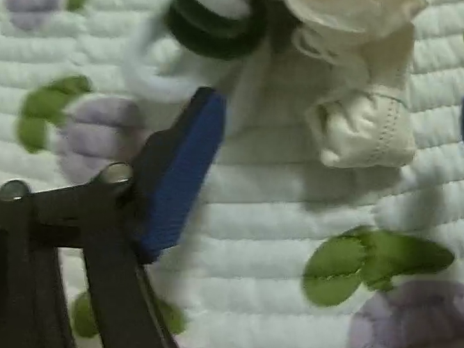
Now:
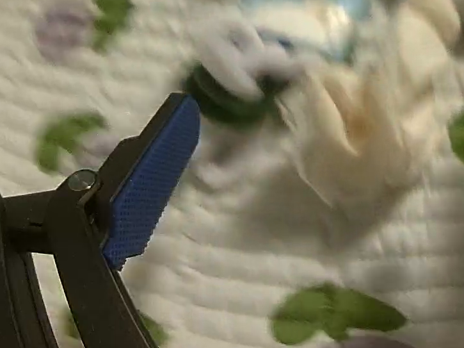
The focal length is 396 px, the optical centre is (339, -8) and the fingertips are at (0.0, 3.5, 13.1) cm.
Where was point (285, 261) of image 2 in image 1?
[308, 208]
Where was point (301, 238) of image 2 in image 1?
[322, 180]
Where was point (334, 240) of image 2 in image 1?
[360, 176]
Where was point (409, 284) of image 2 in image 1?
[451, 215]
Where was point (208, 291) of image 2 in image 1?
[227, 257]
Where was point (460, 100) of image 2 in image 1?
out of view
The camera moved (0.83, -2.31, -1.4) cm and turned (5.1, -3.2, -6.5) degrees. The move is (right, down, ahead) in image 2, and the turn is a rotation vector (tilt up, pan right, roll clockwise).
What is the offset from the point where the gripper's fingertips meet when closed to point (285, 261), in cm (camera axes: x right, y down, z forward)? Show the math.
In image 1: (308, 208)
Lens distortion: too large to triangulate
Depth ≈ 13.2 cm
Right of the camera ≈ -2.2 cm
Down from the camera ≈ 10.9 cm
From the fingertips = (right, down, depth) − fingertips = (-2.2, 10.9, 13.2) − (0.0, 3.5, 13.1) = (-2.2, 7.4, 0.1) cm
Would closing now pinch that exact spot? no
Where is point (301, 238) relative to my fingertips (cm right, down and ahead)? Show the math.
In image 1: (322, 180)
Lens distortion: too large to triangulate
Depth ≈ 13.8 cm
Right of the camera ≈ -1.6 cm
Down from the camera ≈ 10.0 cm
From the fingertips = (right, down, depth) − fingertips = (-1.6, 10.0, 13.8) − (0.0, 3.5, 13.1) = (-1.6, 6.5, 0.7) cm
Would closing now pinch that exact spot? no
